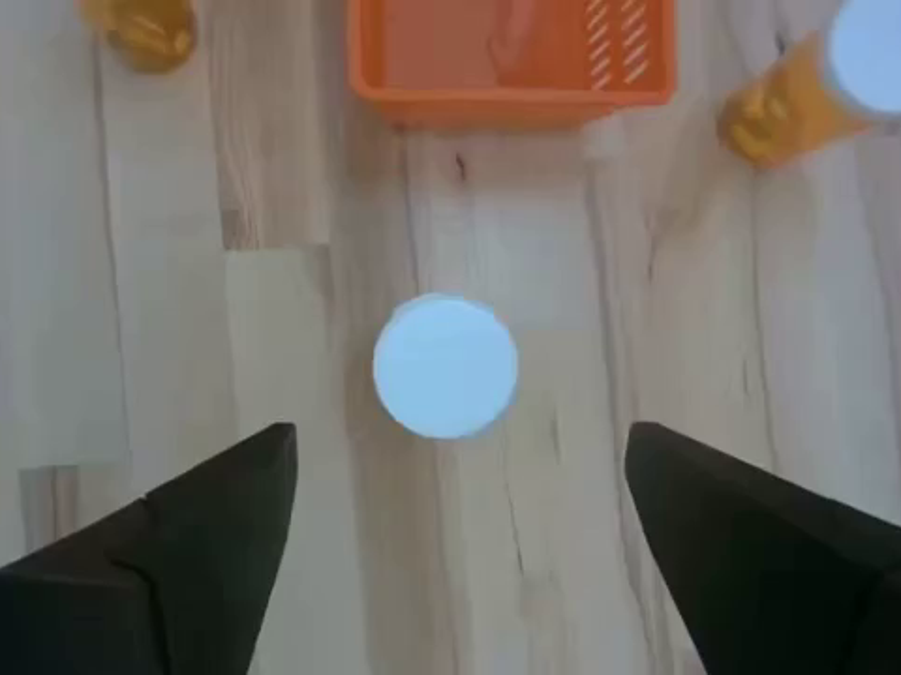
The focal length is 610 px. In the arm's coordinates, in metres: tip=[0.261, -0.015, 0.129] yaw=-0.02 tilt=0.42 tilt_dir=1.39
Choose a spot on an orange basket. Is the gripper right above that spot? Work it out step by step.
Orange basket: at (460, 62)
Spot straight below the gripper: (419, 415)
Offset right in the image ≈ 0.024 m
Offset up in the image ≈ 0.146 m
Image right, in the arm's axes = (cos(yaw), sin(yaw)) = (cos(-0.02), sin(-0.02)) = (1.000, -0.020)
Image up, in the arm's axes = (-sin(yaw), cos(yaw)) = (0.020, 1.000)
Move = offset right × image right + offset up × image up = 0.024 × (1.000, -0.020) + 0.146 × (0.020, 1.000) = (0.027, 0.146) m
Target = tip + move = (0.261, -0.015) + (0.027, 0.146) = (0.288, 0.131) m
Distance to move = √(0.027² + 0.146²) = 0.148 m
Lined up (within 0.02 m)? 0.148 ≥ 0.02, so no
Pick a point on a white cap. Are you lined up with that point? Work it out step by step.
White cap: at (447, 347)
Spot straight below the gripper: (419, 415)
Offset right in the image ≈ 0.009 m
Offset up in the image ≈ 0.021 m
Image right, in the arm's axes = (cos(yaw), sin(yaw)) = (cos(-0.02), sin(-0.02)) = (1.000, -0.020)
Image up, in the arm's axes = (-sin(yaw), cos(yaw)) = (0.020, 1.000)
Move = offset right × image right + offset up × image up = 0.009 × (1.000, -0.020) + 0.021 × (0.020, 1.000) = (0.009, 0.021) m
Target = tip + move = (0.261, -0.015) + (0.009, 0.021) = (0.270, 0.006) m
Distance to move = √(0.009² + 0.021²) = 0.023 m
Lined up (within 0.02 m)? 0.023 ≥ 0.02, so no
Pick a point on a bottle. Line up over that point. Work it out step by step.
Bottle: at (860, 75)
Spot straight below the gripper: (419, 415)
Offset right in the image ≈ 0.150 m
Offset up in the image ≈ 0.114 m
Image right, in the arm's axes = (cos(yaw), sin(yaw)) = (cos(-0.02), sin(-0.02)) = (1.000, -0.020)
Image up, in the arm's axes = (-sin(yaw), cos(yaw)) = (0.020, 1.000)
Move = offset right × image right + offset up × image up = 0.150 × (1.000, -0.020) + 0.114 × (0.020, 1.000) = (0.152, 0.111) m
Target = tip + move = (0.261, -0.015) + (0.152, 0.111) = (0.413, 0.096) m
Distance to move = √(0.152² + 0.111²) = 0.188 m
Already lined up (within 0.02 m)? 0.188 ≥ 0.02, so no
